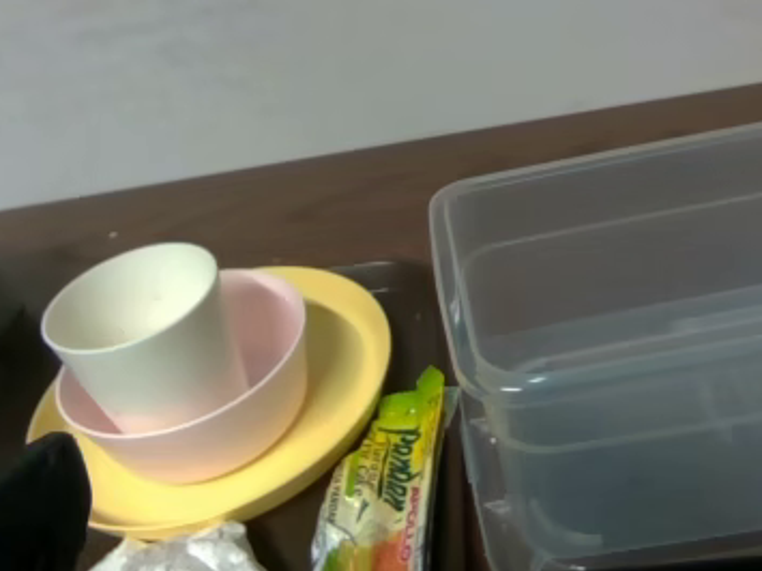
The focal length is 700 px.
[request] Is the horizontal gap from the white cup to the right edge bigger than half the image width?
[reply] Yes
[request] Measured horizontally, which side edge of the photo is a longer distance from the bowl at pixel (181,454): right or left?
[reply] Right
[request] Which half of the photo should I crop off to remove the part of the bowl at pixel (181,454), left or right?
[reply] Left
